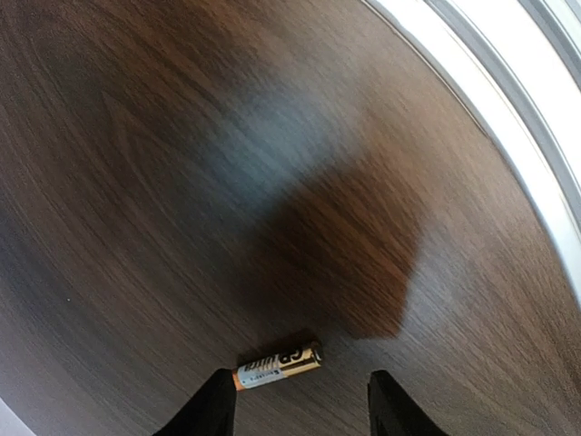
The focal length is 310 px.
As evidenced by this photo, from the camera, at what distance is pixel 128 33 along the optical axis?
85mm

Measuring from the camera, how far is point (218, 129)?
0.092 meters

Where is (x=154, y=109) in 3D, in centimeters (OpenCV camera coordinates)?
(-5.0, -4.1, 9.3)

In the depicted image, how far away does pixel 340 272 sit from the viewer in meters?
0.101

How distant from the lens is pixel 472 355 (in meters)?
0.104

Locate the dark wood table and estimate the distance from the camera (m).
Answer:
[182,182], 0.100 m

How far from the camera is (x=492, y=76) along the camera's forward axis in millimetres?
71

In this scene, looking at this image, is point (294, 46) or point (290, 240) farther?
point (290, 240)

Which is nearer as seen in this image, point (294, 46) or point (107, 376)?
point (294, 46)

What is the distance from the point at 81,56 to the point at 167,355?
141mm

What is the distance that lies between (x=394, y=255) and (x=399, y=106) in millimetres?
47

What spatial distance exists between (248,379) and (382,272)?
7.0 centimetres

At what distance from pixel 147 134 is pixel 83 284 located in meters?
0.090

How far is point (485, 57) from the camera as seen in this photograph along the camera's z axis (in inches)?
2.75

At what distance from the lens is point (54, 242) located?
0.405 feet

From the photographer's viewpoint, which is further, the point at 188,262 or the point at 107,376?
the point at 107,376

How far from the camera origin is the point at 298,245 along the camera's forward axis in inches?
3.95

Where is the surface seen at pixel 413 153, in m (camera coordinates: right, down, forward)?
(0.034, -0.022, 0.084)
